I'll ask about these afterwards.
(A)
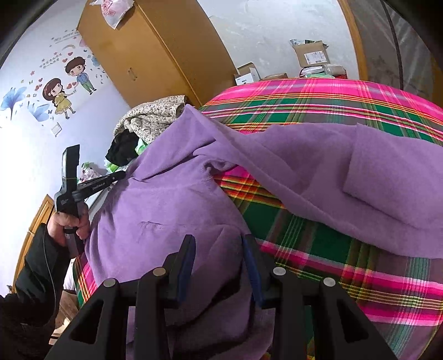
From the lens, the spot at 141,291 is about 6 centimetres away.
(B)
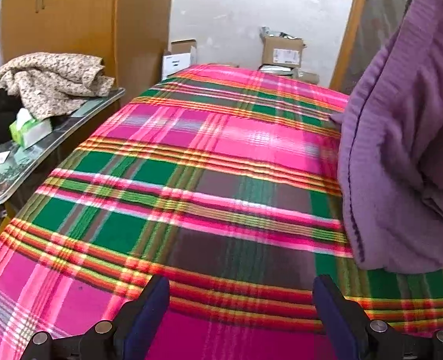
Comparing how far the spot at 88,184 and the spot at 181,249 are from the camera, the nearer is the spot at 181,249.
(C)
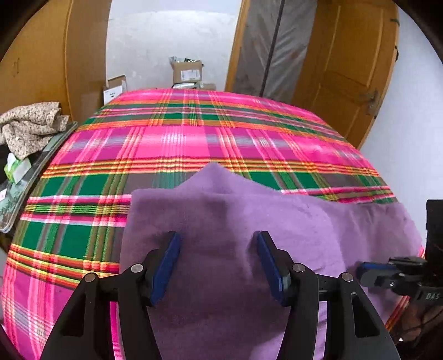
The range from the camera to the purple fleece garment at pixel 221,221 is 13 centimetres.
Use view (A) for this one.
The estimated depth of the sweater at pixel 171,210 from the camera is 22 centimetres.
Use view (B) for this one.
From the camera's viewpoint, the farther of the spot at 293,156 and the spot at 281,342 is the spot at 293,156.
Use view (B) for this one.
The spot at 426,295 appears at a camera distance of 14 centimetres.
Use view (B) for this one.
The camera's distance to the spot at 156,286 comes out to 10 centimetres.
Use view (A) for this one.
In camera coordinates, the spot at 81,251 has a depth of 25 centimetres.
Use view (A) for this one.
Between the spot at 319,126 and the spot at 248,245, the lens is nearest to the spot at 248,245.
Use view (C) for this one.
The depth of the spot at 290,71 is 135 centimetres.
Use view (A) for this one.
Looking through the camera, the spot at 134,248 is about 21 centimetres away.
